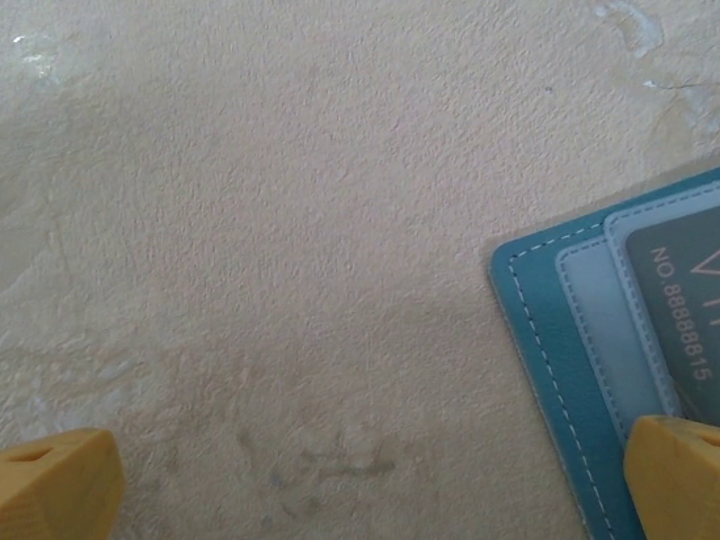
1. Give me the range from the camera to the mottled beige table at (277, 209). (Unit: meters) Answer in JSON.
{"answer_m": 0.106}
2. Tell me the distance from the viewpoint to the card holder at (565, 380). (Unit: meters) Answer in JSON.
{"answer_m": 0.096}
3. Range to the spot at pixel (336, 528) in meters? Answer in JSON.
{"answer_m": 0.100}
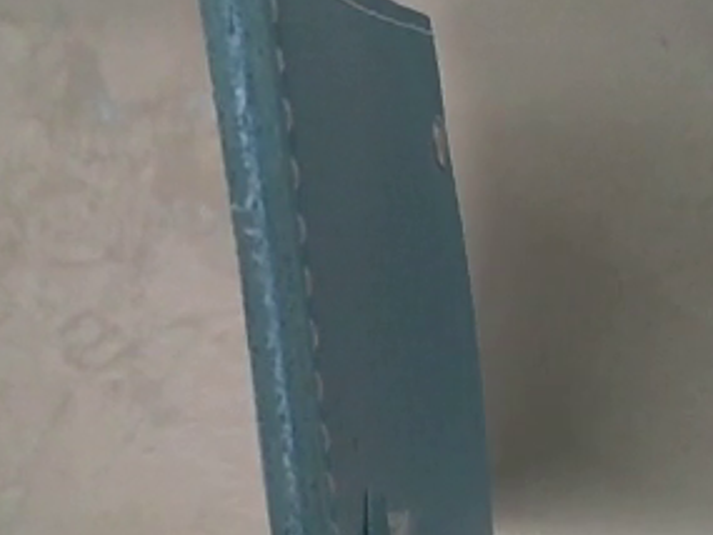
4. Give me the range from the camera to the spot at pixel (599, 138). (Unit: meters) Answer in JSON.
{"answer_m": 0.196}
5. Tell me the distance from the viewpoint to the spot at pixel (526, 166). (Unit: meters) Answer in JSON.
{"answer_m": 0.208}
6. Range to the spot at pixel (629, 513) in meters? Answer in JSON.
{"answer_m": 0.189}
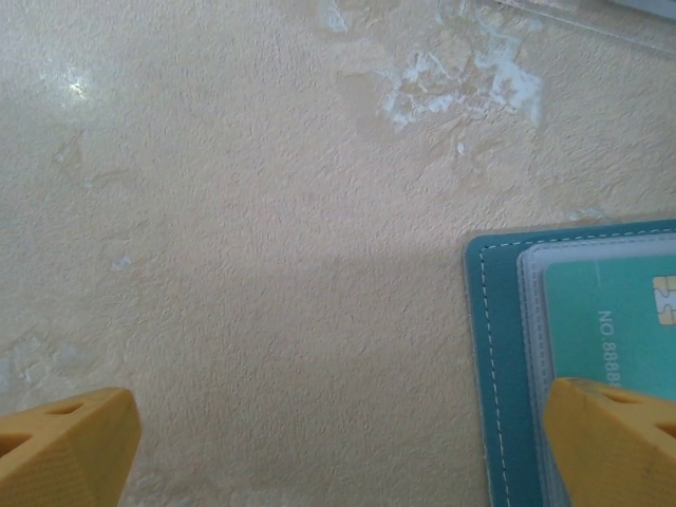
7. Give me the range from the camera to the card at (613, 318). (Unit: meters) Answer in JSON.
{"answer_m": 0.094}
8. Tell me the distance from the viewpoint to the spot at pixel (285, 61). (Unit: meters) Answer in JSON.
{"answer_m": 0.114}
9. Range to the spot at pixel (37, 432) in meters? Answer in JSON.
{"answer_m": 0.071}
